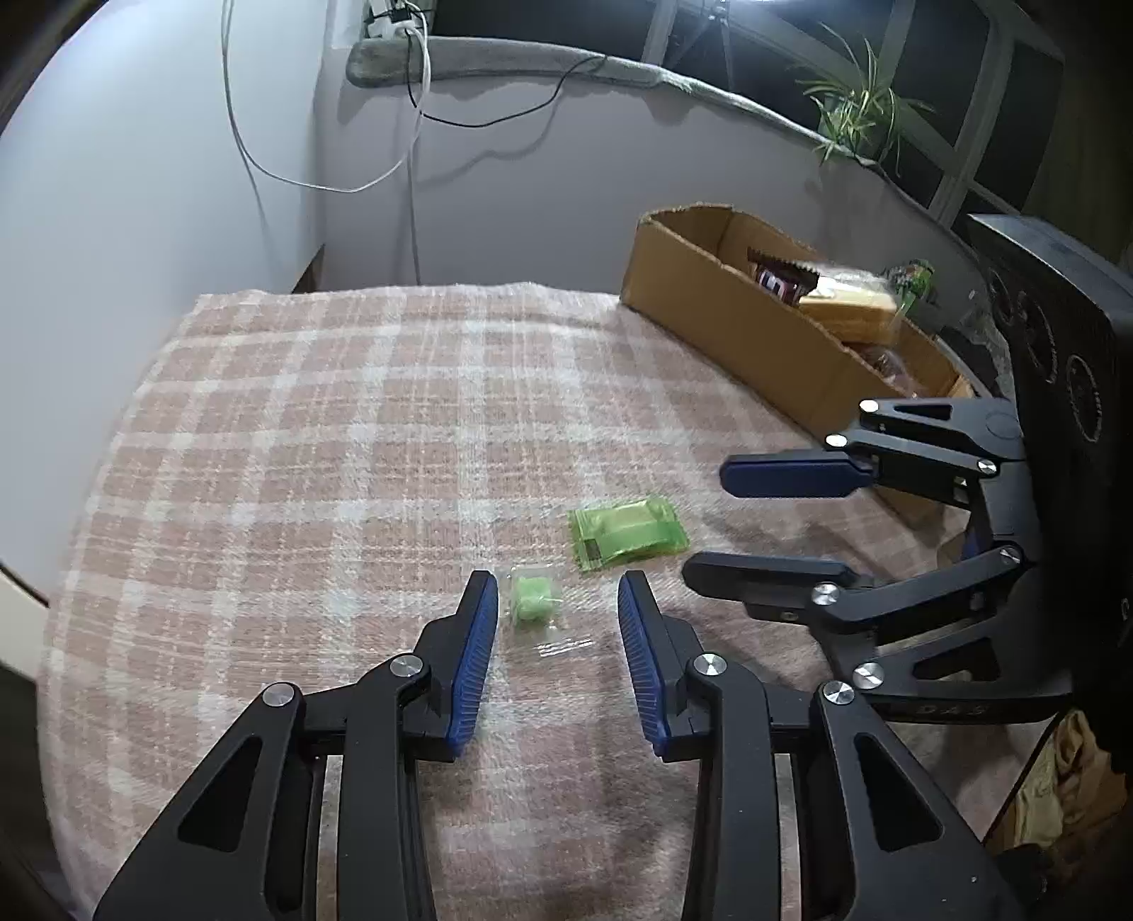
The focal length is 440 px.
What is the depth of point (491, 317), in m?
0.240
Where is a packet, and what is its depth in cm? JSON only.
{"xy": [627, 532], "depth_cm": 16.5}
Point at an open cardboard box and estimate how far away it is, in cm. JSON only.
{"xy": [737, 334], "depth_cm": 23.1}
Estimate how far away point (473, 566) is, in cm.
15.1
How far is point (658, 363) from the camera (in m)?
0.244
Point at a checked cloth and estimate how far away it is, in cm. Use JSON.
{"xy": [319, 440], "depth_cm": 16.8}
